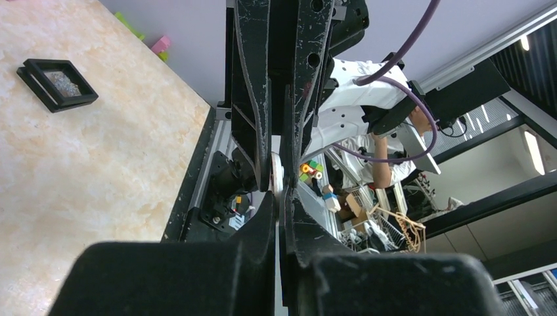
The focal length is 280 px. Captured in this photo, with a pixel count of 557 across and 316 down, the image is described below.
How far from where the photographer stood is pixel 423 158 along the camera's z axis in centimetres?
105.5

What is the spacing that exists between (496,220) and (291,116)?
4682 millimetres

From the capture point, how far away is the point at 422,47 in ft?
2.443

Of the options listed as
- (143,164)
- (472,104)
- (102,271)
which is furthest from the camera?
(472,104)

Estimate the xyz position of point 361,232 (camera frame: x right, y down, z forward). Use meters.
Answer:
(0.836, 0.786, 3.018)

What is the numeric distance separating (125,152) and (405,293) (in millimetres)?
514

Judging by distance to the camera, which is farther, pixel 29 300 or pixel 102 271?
pixel 29 300

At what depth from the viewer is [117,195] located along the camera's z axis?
1.369 ft

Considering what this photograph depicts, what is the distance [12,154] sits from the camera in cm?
33.3

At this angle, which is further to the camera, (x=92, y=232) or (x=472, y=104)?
(x=472, y=104)

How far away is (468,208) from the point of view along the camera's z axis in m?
3.894

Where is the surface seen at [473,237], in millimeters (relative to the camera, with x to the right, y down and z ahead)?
(2640, 1107, 3900)

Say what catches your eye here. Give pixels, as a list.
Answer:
- brooch (276, 172)

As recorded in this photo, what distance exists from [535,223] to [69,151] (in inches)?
193.15

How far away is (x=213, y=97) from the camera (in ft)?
2.718

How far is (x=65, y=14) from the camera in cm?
50.5

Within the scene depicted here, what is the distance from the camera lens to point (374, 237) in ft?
9.656

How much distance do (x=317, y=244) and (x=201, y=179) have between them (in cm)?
53.5
